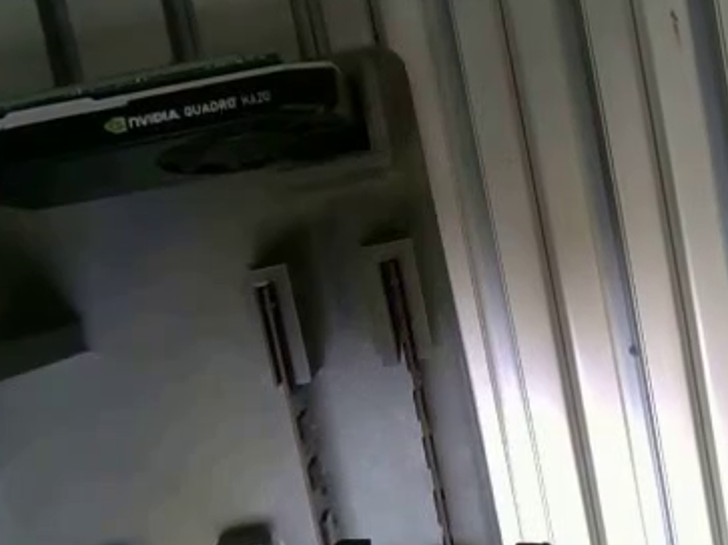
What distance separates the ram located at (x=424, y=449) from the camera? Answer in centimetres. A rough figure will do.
25 centimetres
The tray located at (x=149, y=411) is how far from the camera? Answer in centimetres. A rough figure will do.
25 centimetres
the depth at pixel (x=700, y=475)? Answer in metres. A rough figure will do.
0.25 metres
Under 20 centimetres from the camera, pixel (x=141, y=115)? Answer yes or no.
yes
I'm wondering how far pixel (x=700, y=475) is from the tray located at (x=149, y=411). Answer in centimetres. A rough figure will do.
18 centimetres
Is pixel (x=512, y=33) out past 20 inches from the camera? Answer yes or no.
no
